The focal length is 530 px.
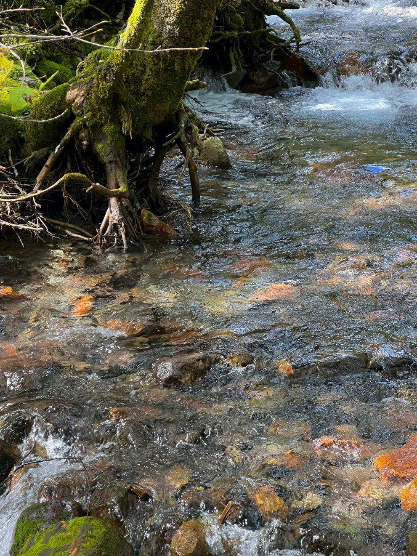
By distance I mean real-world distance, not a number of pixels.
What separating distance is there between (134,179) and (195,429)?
3.93 m

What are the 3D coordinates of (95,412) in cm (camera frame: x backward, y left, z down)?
(-359, 76, 90)

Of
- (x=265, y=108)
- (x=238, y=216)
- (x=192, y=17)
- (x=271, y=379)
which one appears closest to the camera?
(x=271, y=379)

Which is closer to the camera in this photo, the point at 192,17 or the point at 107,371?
the point at 107,371

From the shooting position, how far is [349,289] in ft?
16.2

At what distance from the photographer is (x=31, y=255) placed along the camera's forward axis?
594 cm

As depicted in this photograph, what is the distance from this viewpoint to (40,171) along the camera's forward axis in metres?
6.09

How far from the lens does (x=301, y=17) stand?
1682cm

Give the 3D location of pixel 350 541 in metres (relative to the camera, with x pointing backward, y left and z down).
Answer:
(-2.67, -0.71, 1.31)

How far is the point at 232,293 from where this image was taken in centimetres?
502

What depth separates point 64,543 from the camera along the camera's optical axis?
2.49 metres

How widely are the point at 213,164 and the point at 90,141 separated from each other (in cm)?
314

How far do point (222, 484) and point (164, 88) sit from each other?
415 centimetres

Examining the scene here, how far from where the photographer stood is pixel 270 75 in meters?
13.5

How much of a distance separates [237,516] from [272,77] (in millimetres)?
12445

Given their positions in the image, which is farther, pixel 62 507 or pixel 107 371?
pixel 107 371

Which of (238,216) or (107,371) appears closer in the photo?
(107,371)

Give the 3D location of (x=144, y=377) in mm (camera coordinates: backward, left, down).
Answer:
(-3942, 469, 736)

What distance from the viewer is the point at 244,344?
424cm

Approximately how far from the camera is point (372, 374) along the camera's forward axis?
12.7ft

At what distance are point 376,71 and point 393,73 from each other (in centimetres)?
41

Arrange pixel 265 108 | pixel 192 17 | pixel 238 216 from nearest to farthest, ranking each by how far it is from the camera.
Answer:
pixel 192 17 < pixel 238 216 < pixel 265 108

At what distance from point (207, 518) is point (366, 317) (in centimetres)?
233
